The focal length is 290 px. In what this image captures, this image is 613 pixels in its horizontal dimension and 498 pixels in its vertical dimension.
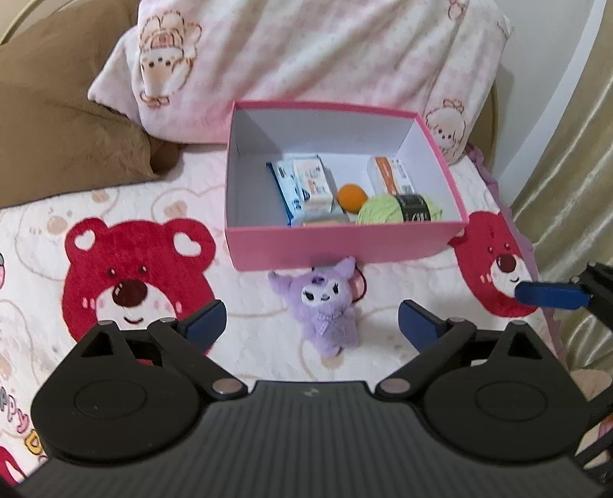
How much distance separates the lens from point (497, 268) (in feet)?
1.34

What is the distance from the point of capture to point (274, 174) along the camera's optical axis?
0.42 m

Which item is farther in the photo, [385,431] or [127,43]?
[127,43]

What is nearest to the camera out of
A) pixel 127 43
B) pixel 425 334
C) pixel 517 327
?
pixel 517 327

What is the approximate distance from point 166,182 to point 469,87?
1.797 ft

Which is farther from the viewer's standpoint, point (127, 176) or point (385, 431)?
point (127, 176)

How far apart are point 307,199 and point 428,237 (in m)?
0.17

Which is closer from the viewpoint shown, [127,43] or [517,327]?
[517,327]

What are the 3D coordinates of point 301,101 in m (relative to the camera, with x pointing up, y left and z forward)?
(0.198, 0.013, 0.368)

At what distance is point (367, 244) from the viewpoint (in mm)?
330

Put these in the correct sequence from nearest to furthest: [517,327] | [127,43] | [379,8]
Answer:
[517,327] < [127,43] < [379,8]

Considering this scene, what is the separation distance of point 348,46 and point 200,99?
228 mm

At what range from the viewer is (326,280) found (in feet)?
1.09

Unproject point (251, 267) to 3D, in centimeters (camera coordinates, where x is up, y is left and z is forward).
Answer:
(-3.0, 7.3, 34.8)

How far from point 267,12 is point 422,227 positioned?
0.35 m

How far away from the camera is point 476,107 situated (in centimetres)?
43.6

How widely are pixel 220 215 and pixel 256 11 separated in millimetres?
294

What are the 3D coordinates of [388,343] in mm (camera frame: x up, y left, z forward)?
(-125, -96, 333)

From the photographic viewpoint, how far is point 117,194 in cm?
37.0

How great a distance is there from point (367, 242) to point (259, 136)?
236mm

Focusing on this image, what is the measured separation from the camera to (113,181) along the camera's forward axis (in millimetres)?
362

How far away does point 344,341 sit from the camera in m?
0.30

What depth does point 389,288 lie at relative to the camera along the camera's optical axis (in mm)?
375
